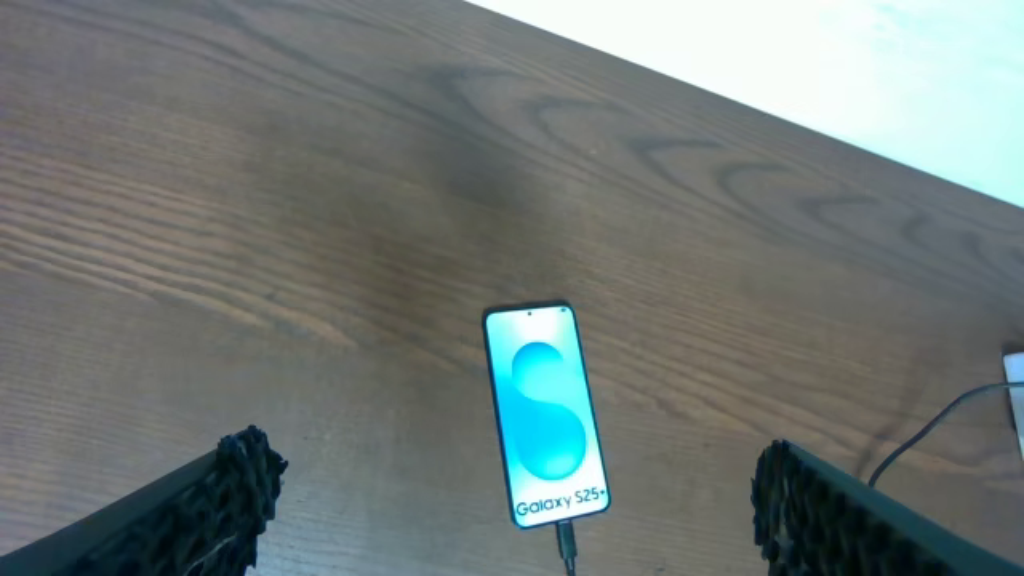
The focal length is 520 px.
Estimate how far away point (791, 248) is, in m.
0.52
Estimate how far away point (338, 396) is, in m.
0.36
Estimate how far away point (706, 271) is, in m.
0.48
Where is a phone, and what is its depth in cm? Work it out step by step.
Position in the image: (556, 479)
Edge pixels: (526, 305), (562, 518)
Size in pixels = √((562 − 526)² + (518 − 305)²) = 216 px
Real size ≈ 15.8 cm
Distance from the camera = focal length × real size / size in pixels = 520 × 15.8 / 216 = 38.0 cm
